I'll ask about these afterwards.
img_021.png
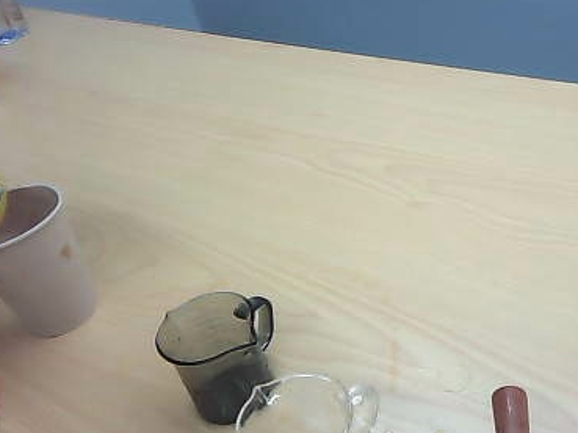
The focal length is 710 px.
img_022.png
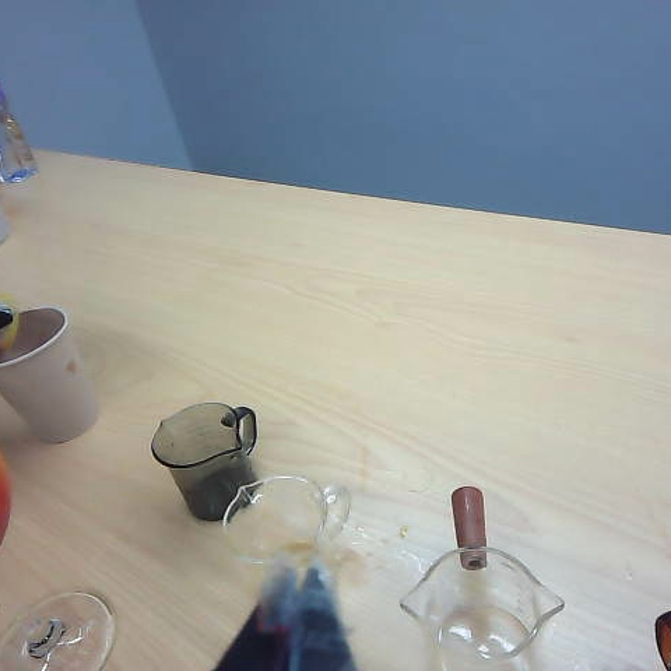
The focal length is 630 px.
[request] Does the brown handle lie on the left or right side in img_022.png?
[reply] right
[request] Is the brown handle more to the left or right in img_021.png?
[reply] right
